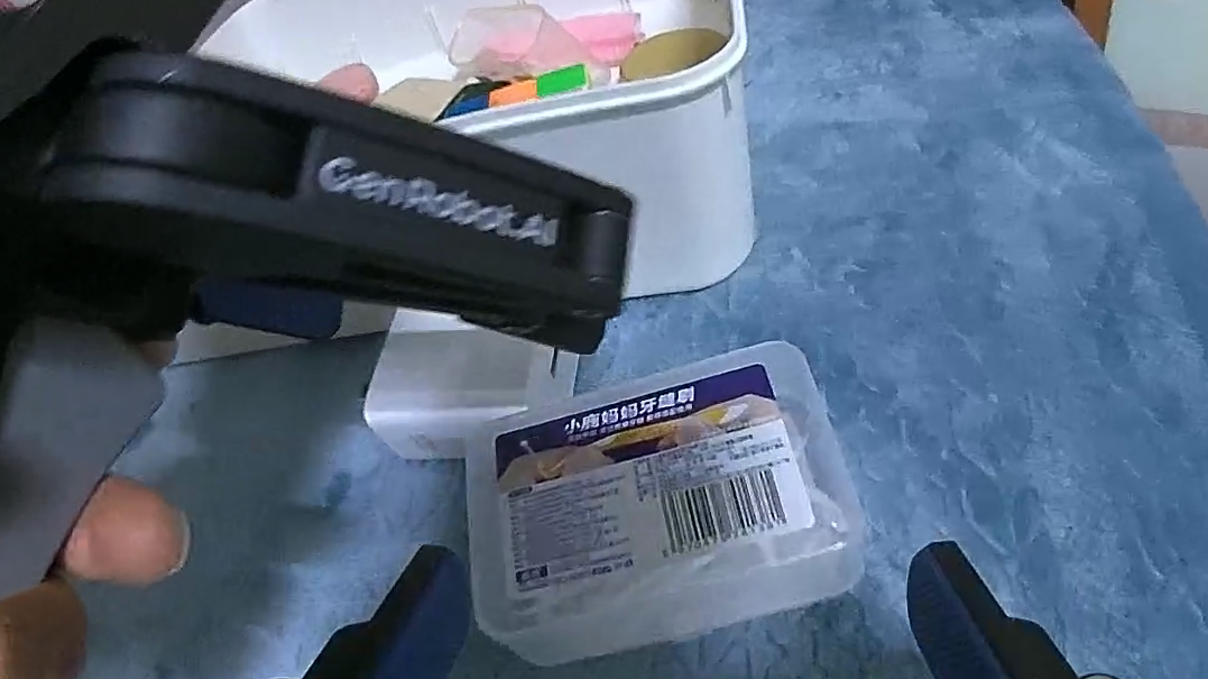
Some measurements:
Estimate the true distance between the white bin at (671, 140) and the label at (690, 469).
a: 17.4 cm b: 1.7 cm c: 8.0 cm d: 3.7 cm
c
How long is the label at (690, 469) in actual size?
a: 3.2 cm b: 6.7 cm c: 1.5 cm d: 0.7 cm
b
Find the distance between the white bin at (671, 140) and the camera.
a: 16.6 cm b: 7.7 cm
a
